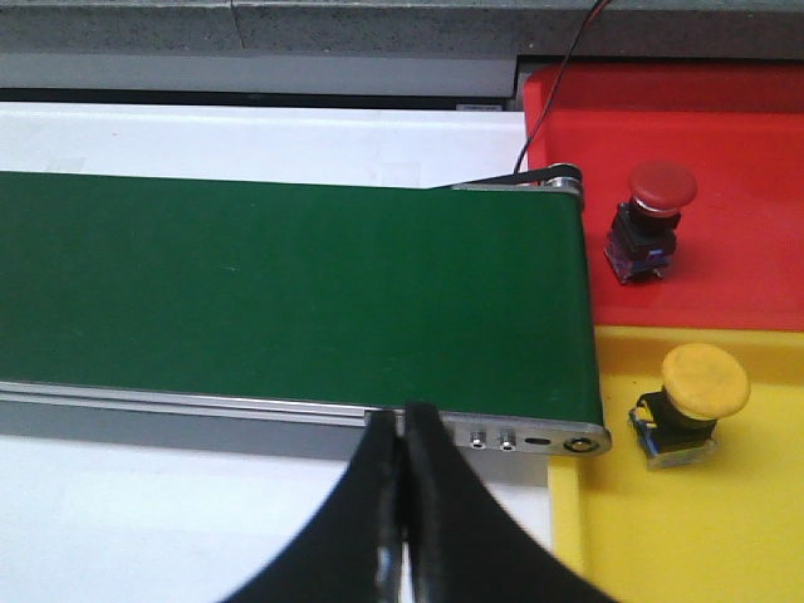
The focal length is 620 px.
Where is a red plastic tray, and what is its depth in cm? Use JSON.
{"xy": [724, 119], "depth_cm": 50.3}
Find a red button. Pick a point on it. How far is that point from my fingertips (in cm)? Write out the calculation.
Where the fingertips would meet: at (413, 456), depth ~ 11.7 cm
Red button: at (662, 185), depth ~ 35.9 cm
Ahead = object depth - fingertip depth = 35.9 - 11.7 = 24.2 cm
Right of the fingertips ~ 14.9 cm
Down from the fingertips ~ -9.0 cm
Straight-line distance = sqrt(ahead**2 + right**2 + down**2) = sqrt(24.2**2 + 14.9**2 + (-9.0)**2) = 29.8 cm
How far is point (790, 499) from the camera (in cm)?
32.1
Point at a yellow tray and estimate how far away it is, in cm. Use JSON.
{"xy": [710, 530], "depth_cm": 31.4}
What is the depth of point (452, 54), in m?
0.49
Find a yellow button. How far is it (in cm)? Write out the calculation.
Position in the image: (707, 386)
Edge pixels: (706, 344), (706, 418)
Size in pixels = 418 - 344 = 74 px
Actual size ~ 3.6 cm
Distance from the camera = focal length * actual size / size in pixels = 620 * 3.6 / 74 = 30.2 cm
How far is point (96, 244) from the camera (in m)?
0.36
